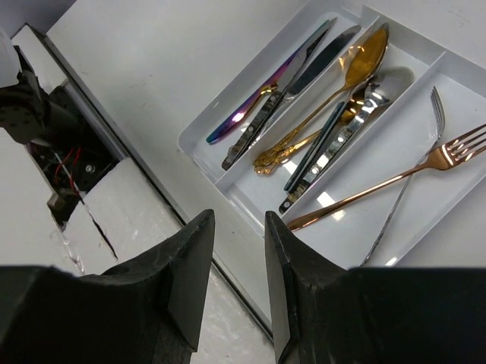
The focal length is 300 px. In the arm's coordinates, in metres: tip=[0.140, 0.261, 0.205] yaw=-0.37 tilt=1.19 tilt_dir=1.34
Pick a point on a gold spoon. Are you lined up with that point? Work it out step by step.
Gold spoon: pixel (368, 58)
Spot straight below the gripper: (302, 246)
Gap right in the image ≈ 0.087 m
Gap up in the image ≈ 0.191 m
Image right, in the arm's axes = (cos(yaw), sin(yaw)) = (cos(-0.37), sin(-0.37)) = (0.932, -0.362)
Image up, in the arm's axes = (-sin(yaw), cos(yaw)) = (0.362, 0.932)
Move = gap right * image right + gap up * image up = 0.087 * (0.932, -0.362) + 0.191 * (0.362, 0.932) = (0.150, 0.147) m
Target = tip + move = (0.140, 0.261) + (0.150, 0.147) = (0.290, 0.408) m
Distance to move = sqrt(0.150^2 + 0.147^2) = 0.210 m
Lined up (within 0.02 m)? 0.210 >= 0.02, so no
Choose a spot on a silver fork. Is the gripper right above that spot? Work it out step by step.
Silver fork: pixel (437, 106)
Spot straight below the gripper: (302, 246)
Gap right in the image ≈ 0.149 m
Gap up in the image ≈ 0.138 m
Image right, in the arm's axes = (cos(yaw), sin(yaw)) = (cos(-0.37), sin(-0.37)) = (0.932, -0.362)
Image up, in the arm's axes = (-sin(yaw), cos(yaw)) = (0.362, 0.932)
Move = gap right * image right + gap up * image up = 0.149 * (0.932, -0.362) + 0.138 * (0.362, 0.932) = (0.189, 0.075) m
Target = tip + move = (0.140, 0.261) + (0.189, 0.075) = (0.329, 0.336) m
Distance to move = sqrt(0.189^2 + 0.075^2) = 0.203 m
Lined up (within 0.02 m)? 0.203 >= 0.02, so no
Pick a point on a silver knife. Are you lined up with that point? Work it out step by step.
Silver knife: pixel (307, 48)
Spot straight below the gripper: (302, 246)
Gap right in the image ≈ 0.021 m
Gap up in the image ≈ 0.239 m
Image right, in the arm's axes = (cos(yaw), sin(yaw)) = (cos(-0.37), sin(-0.37)) = (0.932, -0.362)
Image up, in the arm's axes = (-sin(yaw), cos(yaw)) = (0.362, 0.932)
Move = gap right * image right + gap up * image up = 0.021 * (0.932, -0.362) + 0.239 * (0.362, 0.932) = (0.106, 0.215) m
Target = tip + move = (0.140, 0.261) + (0.106, 0.215) = (0.246, 0.476) m
Distance to move = sqrt(0.106^2 + 0.215^2) = 0.240 m
Lined up (within 0.02 m)? 0.240 >= 0.02, so no
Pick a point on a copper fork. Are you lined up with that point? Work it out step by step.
Copper fork: pixel (461, 149)
Spot straight below the gripper: (302, 246)
Gap right in the image ≈ 0.156 m
Gap up in the image ≈ 0.082 m
Image right, in the arm's axes = (cos(yaw), sin(yaw)) = (cos(-0.37), sin(-0.37)) = (0.932, -0.362)
Image up, in the arm's axes = (-sin(yaw), cos(yaw)) = (0.362, 0.932)
Move = gap right * image right + gap up * image up = 0.156 * (0.932, -0.362) + 0.082 * (0.362, 0.932) = (0.175, 0.020) m
Target = tip + move = (0.140, 0.261) + (0.175, 0.020) = (0.315, 0.281) m
Distance to move = sqrt(0.175^2 + 0.020^2) = 0.176 m
Lined up (within 0.02 m)? 0.176 >= 0.02, so no
